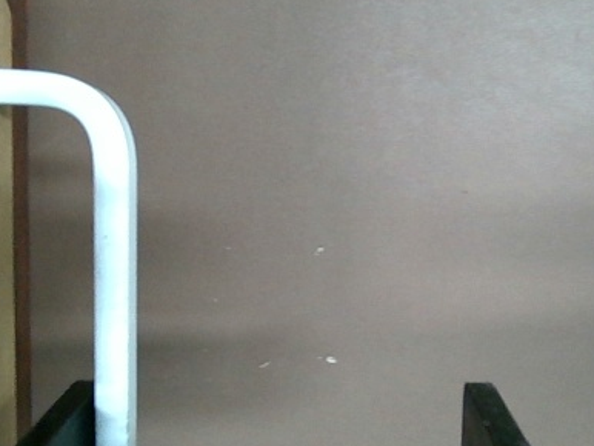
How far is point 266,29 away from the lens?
27.7 cm

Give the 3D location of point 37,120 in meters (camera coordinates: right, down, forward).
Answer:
(-0.119, -0.048, 0.278)

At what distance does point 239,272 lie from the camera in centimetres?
29.1

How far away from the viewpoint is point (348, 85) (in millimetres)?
282

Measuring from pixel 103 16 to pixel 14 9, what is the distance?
0.12 meters

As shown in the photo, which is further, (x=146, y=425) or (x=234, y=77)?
(x=146, y=425)

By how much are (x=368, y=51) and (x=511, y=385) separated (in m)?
0.18

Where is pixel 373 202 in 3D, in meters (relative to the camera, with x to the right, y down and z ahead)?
(0.037, -0.010, 0.289)

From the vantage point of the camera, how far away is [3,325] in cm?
14.6

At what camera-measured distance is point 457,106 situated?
28.5 centimetres

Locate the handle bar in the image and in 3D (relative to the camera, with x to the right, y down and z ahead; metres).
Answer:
(114, 325), at (-0.039, 0.022, 0.131)

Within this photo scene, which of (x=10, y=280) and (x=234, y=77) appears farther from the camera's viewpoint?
(x=234, y=77)

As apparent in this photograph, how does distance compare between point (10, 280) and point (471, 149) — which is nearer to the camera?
point (10, 280)

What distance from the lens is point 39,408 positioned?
0.30 meters

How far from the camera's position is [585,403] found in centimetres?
30.7

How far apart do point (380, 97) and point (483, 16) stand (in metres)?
0.06

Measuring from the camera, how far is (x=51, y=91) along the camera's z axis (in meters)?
0.13
